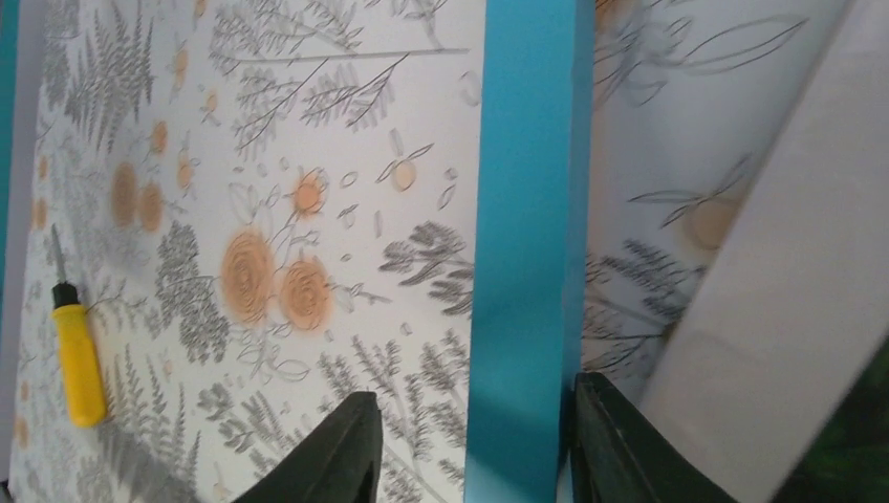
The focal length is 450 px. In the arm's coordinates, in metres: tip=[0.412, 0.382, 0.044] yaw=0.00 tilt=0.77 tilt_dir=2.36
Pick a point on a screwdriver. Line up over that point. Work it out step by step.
Screwdriver: pixel (82, 376)
Where the gripper would land: (468, 410)
Gap right in the picture ≈ -0.308 m
Gap up in the picture ≈ -0.029 m (as if seen from straight overhead; perspective puts the point's pixel above the landing spot)
Picture right, in the arm's axes = (cos(yaw), sin(yaw)) = (cos(0.00), sin(0.00)) = (1.000, 0.000)
Picture up, in the arm's axes = (-sin(yaw), cos(yaw)) = (0.000, 1.000)
Move = gap right × picture right + gap up × picture up = -0.308 × (1.000, 0.000) + (-0.029) × (0.000, 1.000) = (-0.308, -0.029) m
New position = tip + move = (0.412, 0.382) + (-0.308, -0.029) = (0.104, 0.353) m
Length of the move = √((-0.308)² + (-0.029)²) = 0.309 m
Lined up to begin with (within 0.02 m)? 0.309 ≥ 0.02, so no
